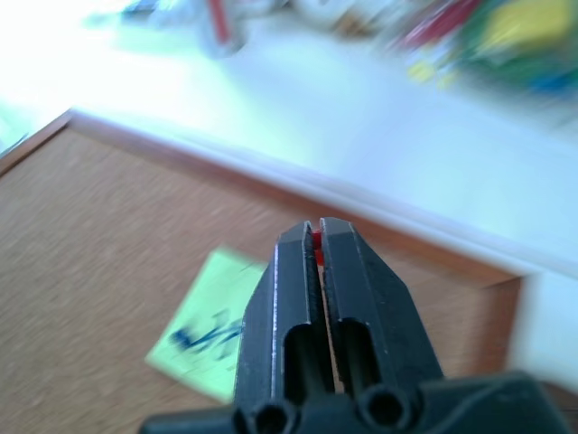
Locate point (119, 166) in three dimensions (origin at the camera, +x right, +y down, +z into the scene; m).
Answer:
(-0.136, -0.041, 0.288)

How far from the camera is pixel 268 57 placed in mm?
393

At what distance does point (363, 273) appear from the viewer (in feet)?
0.236

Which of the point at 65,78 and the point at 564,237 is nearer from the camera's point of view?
the point at 564,237

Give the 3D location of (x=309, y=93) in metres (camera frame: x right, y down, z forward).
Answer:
(0.023, -0.123, 0.353)

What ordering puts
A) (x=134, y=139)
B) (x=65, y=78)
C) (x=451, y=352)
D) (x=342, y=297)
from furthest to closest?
(x=65, y=78) → (x=134, y=139) → (x=451, y=352) → (x=342, y=297)

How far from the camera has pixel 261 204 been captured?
25.5cm

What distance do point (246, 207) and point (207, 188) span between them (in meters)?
0.036

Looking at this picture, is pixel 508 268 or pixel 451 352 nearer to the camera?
pixel 451 352

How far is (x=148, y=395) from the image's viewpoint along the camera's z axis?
0.183m

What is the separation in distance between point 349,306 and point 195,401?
0.151m

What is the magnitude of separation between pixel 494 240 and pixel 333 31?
22.7 cm

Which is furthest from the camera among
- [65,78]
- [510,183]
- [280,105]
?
[65,78]

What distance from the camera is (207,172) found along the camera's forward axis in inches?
10.95

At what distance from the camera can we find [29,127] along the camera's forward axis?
32.7 cm

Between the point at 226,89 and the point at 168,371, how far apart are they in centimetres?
27.5

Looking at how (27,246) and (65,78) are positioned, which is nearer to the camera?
(27,246)

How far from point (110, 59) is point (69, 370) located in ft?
1.157

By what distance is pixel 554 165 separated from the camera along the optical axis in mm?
276

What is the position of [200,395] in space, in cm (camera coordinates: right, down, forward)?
(-4.4, 9.3, 18.2)

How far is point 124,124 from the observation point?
1.076 feet

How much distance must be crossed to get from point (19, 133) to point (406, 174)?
1.135 feet

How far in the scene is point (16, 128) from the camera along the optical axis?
0.326 meters
